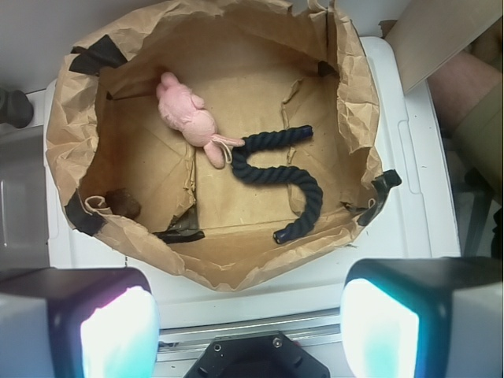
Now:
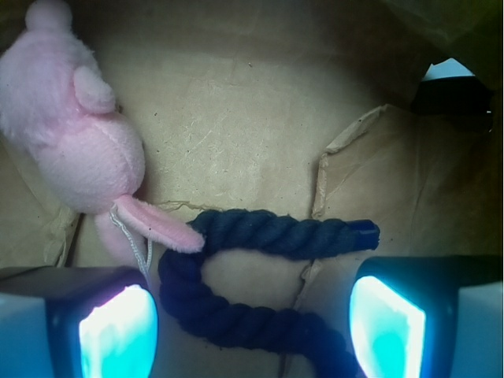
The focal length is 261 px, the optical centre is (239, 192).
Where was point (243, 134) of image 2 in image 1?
[249, 106]
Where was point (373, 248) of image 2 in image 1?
[311, 135]
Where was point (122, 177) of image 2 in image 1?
[213, 127]
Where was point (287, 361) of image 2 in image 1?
[289, 190]
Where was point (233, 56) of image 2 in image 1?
[237, 75]
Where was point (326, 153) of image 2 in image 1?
[283, 103]
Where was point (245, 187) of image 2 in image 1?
[255, 126]
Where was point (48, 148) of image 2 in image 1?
[188, 122]
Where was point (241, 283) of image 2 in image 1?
[263, 164]
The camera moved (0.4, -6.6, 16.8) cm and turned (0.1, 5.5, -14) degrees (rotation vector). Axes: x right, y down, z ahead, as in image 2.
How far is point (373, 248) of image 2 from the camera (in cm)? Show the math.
Same point in image 1: (311, 135)
Lens distortion: small
Corrected for the turn = (311, 135) rotated by (-0.1, -5.5, 14) degrees = (296, 152)
Shift in y = 152 − 248 = -96 px
Pixels from centre = 152 − 192 = -40 px
Depth = (focal length × move down − pixels from centre × move ahead) ÷ shift = (261 × (-6.6) − (-40) × 16.8) ÷ (-96) = (-1722.6 − (-672)) ÷ (-96) = -1050.6 ÷ (-96) = 10.9 cm
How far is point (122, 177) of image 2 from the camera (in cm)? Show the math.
Same point in image 1: (213, 127)
Lens distortion: small
Corrected for the turn = (213, 127) rotated by (-0.1, -5.5, 14) degrees = (204, 119)
Shift in x = 204 − 122 = 82 px
Pixels from centre = 204 − 239 = -35 px
Depth = (focal length × move right − pixels from centre × move ahead) ÷ shift = (261 × 0.4 − (-35) × 16.8) ÷ 82 = (104.4 − (-588)) ÷ 82 = 692.4 ÷ 82 = 8.4 cm
